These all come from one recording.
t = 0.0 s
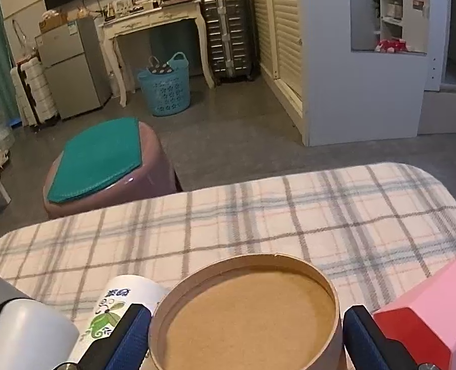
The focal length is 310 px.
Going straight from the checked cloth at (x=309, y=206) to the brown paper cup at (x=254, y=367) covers 0.7 ft.
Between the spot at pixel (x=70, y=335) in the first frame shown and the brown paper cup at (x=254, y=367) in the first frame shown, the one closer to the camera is the brown paper cup at (x=254, y=367) in the first frame shown.
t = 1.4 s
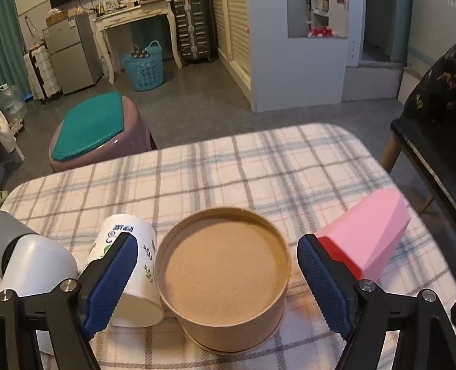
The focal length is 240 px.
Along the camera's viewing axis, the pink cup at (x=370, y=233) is 0.5 ft out.
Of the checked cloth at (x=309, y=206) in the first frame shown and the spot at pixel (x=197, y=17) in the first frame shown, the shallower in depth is the checked cloth at (x=309, y=206) in the first frame shown.
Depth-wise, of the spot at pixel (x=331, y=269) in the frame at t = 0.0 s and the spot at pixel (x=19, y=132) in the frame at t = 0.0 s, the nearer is the spot at pixel (x=331, y=269) in the frame at t = 0.0 s.
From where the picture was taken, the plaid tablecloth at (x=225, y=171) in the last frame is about 1.0 ft away.
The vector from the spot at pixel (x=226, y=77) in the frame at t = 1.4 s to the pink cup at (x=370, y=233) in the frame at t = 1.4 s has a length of 6.3 ft.
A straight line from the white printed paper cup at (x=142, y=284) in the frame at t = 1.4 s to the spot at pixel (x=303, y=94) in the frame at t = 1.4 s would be 4.7 ft long.
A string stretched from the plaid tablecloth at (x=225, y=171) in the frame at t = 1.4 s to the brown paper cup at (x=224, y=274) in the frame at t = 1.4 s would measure 0.6 ft.
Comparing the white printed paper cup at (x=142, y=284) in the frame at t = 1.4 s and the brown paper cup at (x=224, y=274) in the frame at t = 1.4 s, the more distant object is the white printed paper cup.
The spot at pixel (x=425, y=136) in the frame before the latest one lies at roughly 4.6 ft from the camera.
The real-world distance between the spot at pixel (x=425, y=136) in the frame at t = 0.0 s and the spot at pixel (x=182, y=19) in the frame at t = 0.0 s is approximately 5.7 ft.
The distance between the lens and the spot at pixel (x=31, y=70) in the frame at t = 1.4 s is 5.6 ft.
